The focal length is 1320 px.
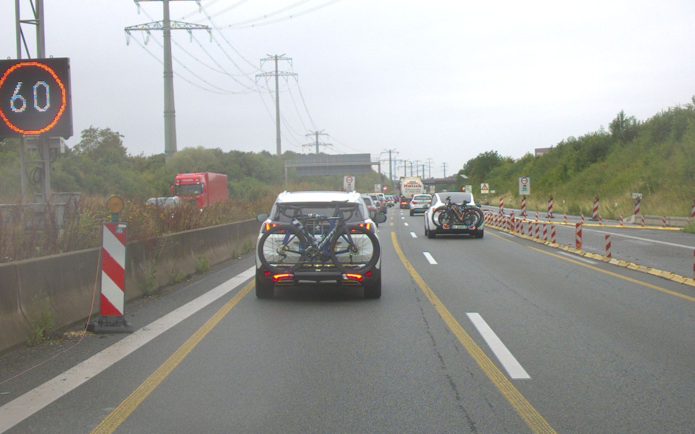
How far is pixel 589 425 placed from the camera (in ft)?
28.4

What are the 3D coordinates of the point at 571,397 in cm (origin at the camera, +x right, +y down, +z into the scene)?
(170, 136, 998)

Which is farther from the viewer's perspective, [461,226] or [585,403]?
[461,226]

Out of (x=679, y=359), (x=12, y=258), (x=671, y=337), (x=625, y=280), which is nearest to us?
(x=679, y=359)

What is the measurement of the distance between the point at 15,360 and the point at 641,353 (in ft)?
19.3

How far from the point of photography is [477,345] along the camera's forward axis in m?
13.3

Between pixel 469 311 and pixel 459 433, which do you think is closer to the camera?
pixel 459 433

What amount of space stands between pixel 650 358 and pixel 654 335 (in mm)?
2116

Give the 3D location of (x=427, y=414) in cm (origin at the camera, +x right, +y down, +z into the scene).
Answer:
(56, 137, 924)

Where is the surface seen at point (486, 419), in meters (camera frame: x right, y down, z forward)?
(0.95, 1.37, 8.97)

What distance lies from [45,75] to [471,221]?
27002 mm

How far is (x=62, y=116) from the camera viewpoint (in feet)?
61.1

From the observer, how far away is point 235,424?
8.73 m

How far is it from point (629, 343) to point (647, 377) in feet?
8.38

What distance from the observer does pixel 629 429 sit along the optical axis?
8.60 m

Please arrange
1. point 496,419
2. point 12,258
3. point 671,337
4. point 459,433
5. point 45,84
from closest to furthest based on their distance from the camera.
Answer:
point 459,433 < point 496,419 < point 671,337 < point 12,258 < point 45,84

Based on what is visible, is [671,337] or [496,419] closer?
[496,419]

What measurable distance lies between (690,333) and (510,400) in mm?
5397

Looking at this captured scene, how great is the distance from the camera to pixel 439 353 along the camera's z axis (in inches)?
491

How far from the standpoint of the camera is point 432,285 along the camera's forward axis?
72.1 feet

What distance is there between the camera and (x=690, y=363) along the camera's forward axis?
11.9m

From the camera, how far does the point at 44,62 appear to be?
1857 centimetres

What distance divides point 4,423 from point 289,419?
1.90 meters
